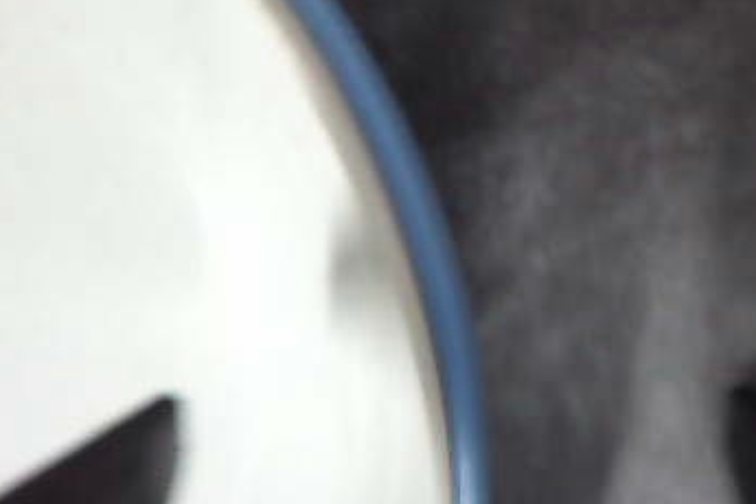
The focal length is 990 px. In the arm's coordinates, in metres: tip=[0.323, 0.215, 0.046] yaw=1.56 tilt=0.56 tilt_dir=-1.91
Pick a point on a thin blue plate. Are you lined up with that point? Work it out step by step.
Thin blue plate: pixel (360, 79)
Going straight down, the gripper lands at: (461, 422)
Error right in the picture ≈ -0.013 m
Error up in the picture ≈ 0.042 m
Picture right, in the arm's axes = (cos(yaw), sin(yaw)) = (cos(1.56), sin(1.56)) = (0.011, 1.000)
Picture up, in the arm's axes = (-sin(yaw), cos(yaw)) = (-1.000, 0.011)
Move = error right · picture right + error up · picture up = -0.013 · (0.011, 1.000) + 0.042 · (-1.000, 0.011) = (-0.042, -0.013) m
Target = tip + move = (0.323, 0.215) + (-0.042, -0.013) = (0.281, 0.202) m
Length of the move = √((-0.042)² + (-0.013)²) = 0.044 m
Lined up (within 0.02 m)? 0.044 ≥ 0.02, so no
